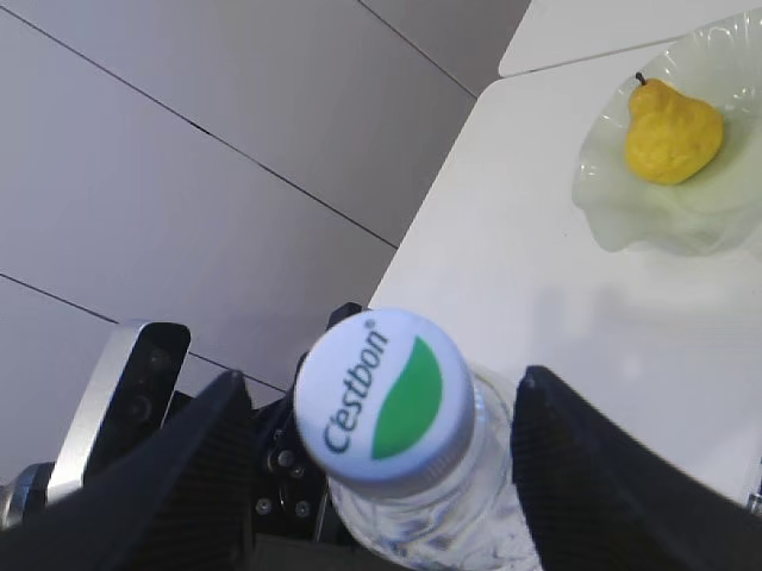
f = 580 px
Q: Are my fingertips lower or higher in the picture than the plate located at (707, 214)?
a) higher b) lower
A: b
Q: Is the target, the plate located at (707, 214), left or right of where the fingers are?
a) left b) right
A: b
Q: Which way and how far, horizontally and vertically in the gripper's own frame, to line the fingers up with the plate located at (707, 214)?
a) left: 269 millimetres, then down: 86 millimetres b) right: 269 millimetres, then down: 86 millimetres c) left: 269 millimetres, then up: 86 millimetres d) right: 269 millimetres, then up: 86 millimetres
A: b
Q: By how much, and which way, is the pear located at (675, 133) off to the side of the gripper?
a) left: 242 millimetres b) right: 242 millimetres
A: b
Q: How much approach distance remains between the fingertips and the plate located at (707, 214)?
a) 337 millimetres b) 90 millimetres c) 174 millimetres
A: a
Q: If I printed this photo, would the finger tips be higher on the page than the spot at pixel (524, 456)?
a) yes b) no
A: a
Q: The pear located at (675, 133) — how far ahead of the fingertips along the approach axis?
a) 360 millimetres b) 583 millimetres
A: a
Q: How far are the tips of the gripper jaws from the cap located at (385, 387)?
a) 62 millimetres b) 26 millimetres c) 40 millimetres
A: b
